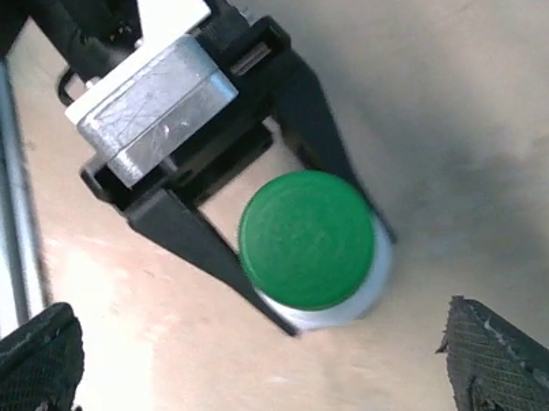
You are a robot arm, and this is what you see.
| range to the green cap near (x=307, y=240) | 148 mm |
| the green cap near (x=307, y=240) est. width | 37 mm |
